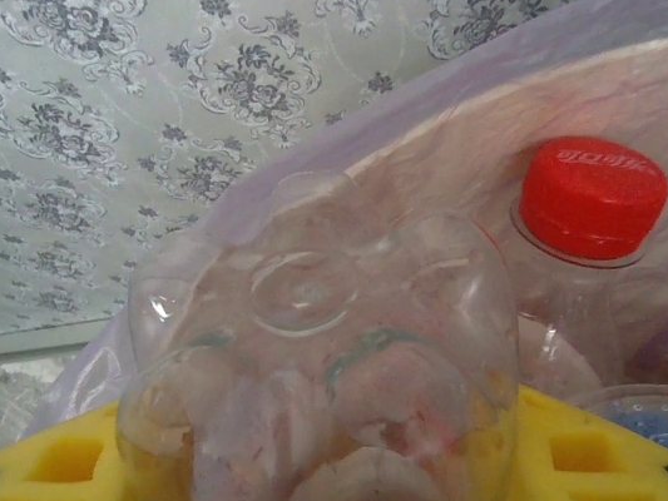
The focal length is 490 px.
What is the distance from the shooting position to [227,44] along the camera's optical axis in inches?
8.50

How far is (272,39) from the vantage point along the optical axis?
8.47 inches

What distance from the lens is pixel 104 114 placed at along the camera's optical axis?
0.822ft

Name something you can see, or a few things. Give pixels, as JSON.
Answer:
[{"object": "clear bottle", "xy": [318, 356]}]

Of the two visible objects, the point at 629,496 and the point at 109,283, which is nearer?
the point at 629,496

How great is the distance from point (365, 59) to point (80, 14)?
126mm

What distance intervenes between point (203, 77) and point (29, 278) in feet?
0.969

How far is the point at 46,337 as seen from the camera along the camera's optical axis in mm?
495

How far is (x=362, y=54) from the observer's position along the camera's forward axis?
226 mm

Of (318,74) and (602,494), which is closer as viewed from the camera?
(602,494)

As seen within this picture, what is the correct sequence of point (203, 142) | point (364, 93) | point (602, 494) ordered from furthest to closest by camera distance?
point (203, 142) > point (364, 93) > point (602, 494)

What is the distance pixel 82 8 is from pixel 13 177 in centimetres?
14.5

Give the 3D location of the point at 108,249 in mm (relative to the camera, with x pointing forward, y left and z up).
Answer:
(379, 178, 1)

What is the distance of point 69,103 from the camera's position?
9.53 inches

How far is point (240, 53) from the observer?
0.221 metres

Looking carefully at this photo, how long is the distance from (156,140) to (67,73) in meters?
0.057

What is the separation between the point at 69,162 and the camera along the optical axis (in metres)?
0.283

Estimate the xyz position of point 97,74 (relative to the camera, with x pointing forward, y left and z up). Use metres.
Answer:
(0.227, 0.114, 0.085)
